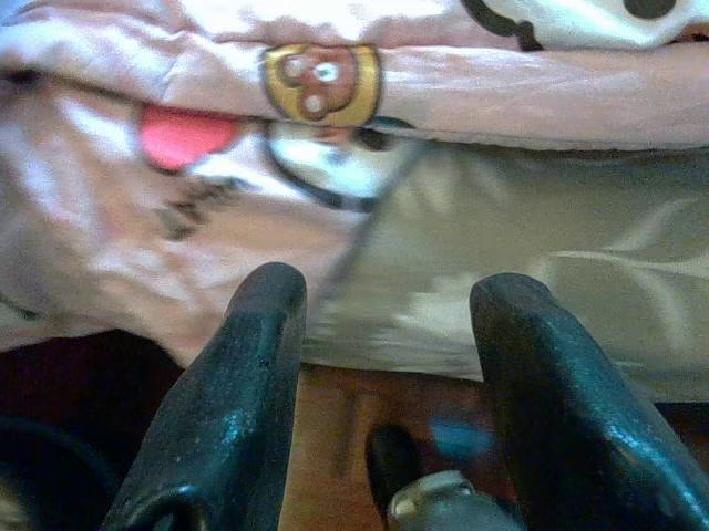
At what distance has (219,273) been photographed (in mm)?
284

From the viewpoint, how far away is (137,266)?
0.288 meters

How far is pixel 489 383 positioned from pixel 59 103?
1.049 ft

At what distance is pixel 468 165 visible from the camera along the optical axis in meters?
0.268

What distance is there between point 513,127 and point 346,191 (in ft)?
0.328

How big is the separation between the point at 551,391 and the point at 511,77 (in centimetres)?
20.7

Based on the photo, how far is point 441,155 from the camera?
27.0cm

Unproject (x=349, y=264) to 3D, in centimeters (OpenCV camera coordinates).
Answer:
(-0.3, 0.2, 29.7)

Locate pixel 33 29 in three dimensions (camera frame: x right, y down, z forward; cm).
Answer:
(-19.6, -14.3, 27.5)

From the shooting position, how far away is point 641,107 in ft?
0.756

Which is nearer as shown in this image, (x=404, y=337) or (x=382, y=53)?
(x=382, y=53)

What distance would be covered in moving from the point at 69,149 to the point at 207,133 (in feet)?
0.301

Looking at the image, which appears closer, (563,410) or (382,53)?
(563,410)

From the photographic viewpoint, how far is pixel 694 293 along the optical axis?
263 mm

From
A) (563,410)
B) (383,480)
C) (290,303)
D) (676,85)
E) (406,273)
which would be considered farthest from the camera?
(383,480)

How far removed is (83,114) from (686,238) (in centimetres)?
38.3

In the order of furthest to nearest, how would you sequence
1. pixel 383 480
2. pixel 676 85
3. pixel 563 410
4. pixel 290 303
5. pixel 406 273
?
pixel 383 480, pixel 406 273, pixel 676 85, pixel 290 303, pixel 563 410

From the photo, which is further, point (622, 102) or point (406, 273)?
point (406, 273)

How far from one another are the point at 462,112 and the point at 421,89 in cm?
2.5

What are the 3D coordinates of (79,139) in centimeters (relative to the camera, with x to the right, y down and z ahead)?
(-17.6, -7.8, 28.6)

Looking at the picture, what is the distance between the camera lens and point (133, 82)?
271 millimetres

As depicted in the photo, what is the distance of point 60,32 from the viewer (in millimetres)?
272

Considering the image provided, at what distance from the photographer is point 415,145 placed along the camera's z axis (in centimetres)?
27.0
